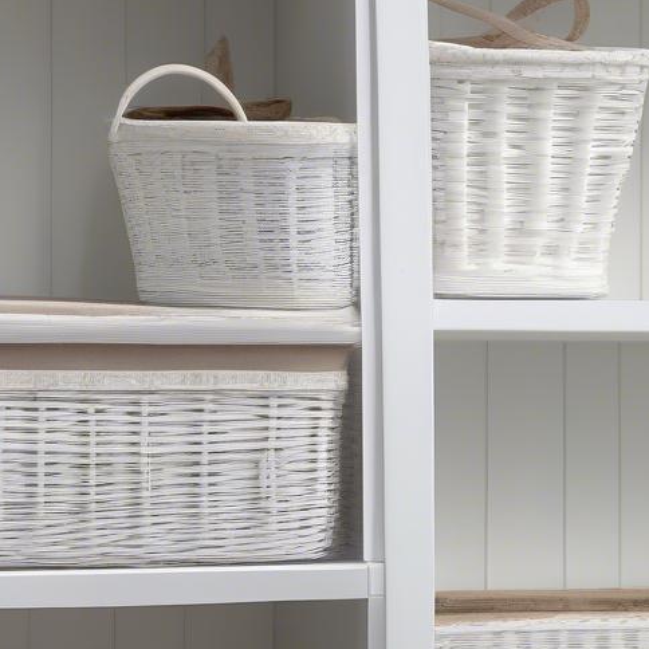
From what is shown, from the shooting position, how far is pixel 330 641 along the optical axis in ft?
5.24

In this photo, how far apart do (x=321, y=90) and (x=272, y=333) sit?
0.31 m

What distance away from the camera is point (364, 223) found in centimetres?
146

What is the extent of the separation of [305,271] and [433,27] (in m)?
0.53

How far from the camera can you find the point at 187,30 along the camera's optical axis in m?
1.85

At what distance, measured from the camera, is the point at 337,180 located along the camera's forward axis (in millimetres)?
1455

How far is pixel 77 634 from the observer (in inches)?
71.2

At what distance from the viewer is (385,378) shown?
56.8 inches

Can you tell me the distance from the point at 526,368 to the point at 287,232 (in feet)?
1.73

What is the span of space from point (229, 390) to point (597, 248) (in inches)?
14.6

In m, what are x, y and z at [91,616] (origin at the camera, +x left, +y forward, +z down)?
(0.25, 1.81, 0.31)

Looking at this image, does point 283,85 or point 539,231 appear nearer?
point 539,231

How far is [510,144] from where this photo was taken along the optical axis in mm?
1519

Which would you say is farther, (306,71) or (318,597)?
(306,71)

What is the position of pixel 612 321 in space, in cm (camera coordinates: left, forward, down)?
(-25, 150, 0)

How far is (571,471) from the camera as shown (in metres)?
1.89

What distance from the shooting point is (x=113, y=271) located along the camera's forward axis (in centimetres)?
183

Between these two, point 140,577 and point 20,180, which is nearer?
point 140,577

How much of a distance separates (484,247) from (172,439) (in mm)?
330

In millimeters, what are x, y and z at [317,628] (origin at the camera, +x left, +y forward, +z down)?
(7, 1645, 296)

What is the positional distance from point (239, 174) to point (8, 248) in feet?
1.44
